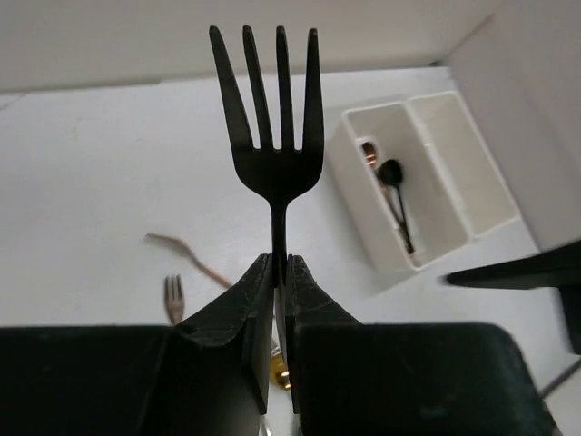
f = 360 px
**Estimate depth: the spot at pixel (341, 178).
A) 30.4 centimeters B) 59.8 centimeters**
B) 59.8 centimeters

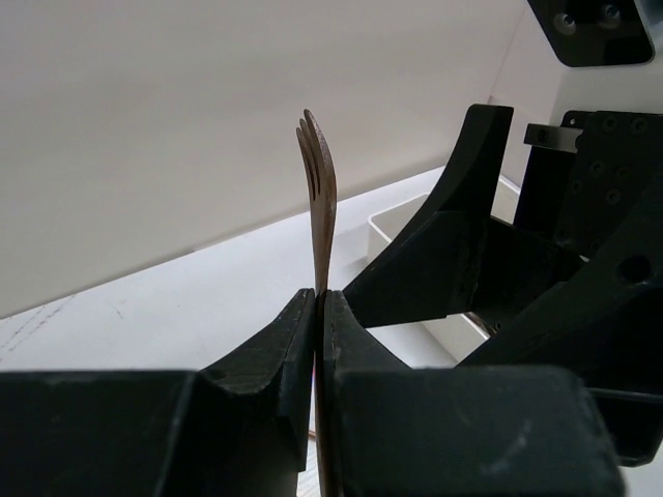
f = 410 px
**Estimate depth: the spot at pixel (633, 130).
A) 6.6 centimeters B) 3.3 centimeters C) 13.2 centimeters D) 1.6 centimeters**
C) 13.2 centimeters

